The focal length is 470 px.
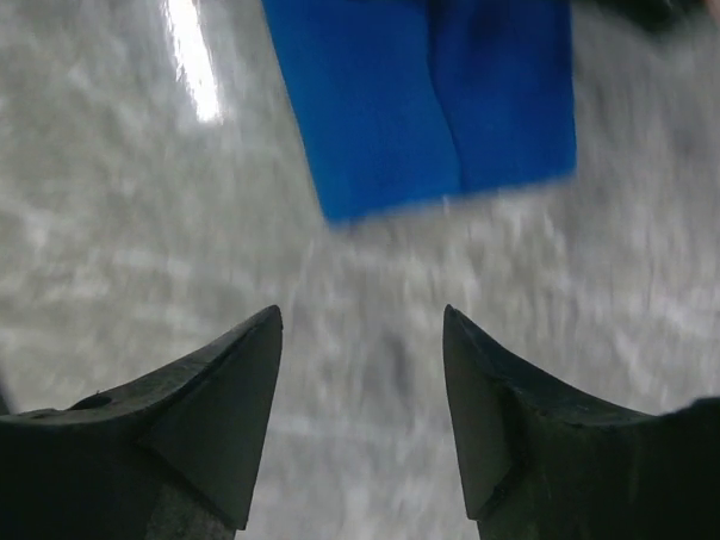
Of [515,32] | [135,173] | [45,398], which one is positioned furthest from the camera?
[45,398]

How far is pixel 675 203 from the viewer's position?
242mm

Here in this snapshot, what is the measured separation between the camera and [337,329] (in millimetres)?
257

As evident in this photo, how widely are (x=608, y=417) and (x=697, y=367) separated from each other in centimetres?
26.7

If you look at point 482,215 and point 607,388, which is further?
point 607,388

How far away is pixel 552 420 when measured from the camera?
0.063 m

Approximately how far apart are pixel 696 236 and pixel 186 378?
0.889ft

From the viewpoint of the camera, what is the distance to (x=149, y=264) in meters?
0.244

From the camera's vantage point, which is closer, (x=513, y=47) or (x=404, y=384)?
(x=513, y=47)

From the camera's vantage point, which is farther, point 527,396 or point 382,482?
point 382,482

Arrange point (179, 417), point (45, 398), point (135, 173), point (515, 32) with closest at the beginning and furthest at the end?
point (179, 417) < point (515, 32) < point (135, 173) < point (45, 398)

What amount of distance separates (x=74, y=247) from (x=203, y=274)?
0.065m

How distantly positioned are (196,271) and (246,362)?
0.147 m

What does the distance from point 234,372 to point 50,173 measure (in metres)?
0.190

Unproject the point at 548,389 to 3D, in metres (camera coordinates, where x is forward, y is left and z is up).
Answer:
(0.083, -0.034, -0.021)

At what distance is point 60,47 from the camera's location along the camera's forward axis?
21.5 cm

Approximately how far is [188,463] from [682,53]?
27.3cm

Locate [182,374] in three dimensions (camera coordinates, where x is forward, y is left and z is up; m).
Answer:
(0.092, 0.034, -0.020)

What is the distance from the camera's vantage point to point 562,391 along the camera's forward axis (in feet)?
0.272

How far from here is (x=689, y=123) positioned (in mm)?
230

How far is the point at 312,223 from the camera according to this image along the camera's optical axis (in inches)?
9.47

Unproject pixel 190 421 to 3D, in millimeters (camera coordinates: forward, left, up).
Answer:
(81, 29, -26)

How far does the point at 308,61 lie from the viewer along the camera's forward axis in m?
0.195
